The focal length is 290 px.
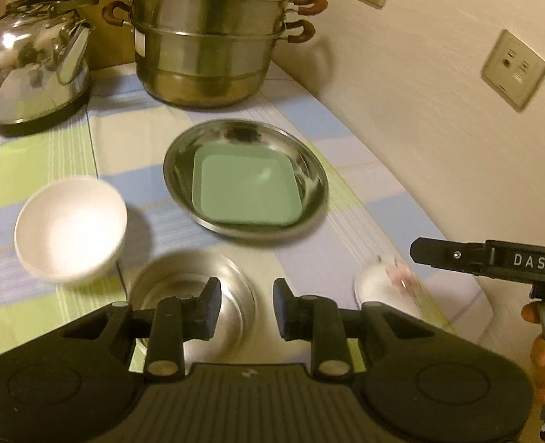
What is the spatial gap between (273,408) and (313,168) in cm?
37.2

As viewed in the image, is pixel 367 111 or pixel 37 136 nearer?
pixel 37 136

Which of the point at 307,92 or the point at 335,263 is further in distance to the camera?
the point at 307,92

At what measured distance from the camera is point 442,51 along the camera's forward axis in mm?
345

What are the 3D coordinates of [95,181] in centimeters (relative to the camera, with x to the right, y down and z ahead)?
(-19.0, -4.3, 27.2)

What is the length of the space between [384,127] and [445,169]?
145 millimetres

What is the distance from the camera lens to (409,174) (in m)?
0.483

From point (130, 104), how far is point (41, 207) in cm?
28.4

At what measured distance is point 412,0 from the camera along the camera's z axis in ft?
1.117

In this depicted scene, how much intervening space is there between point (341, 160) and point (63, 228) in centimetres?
42.9

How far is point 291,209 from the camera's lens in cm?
37.6

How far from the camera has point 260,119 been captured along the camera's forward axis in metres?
0.501

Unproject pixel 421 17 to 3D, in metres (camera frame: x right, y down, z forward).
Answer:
(0.252, -0.327, 0.344)

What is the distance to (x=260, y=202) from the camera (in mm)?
378

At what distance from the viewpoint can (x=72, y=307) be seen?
239 millimetres

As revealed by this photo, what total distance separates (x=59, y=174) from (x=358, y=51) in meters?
0.561

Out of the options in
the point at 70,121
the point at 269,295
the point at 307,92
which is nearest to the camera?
the point at 269,295

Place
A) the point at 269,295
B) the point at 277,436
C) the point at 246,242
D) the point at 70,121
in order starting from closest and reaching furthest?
the point at 277,436
the point at 269,295
the point at 246,242
the point at 70,121

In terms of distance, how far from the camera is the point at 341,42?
50.4cm

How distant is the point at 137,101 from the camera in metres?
0.455

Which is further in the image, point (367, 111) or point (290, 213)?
point (367, 111)

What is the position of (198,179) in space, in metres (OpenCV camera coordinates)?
(-0.096, -0.055, 0.372)

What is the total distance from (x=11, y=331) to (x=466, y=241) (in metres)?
0.638
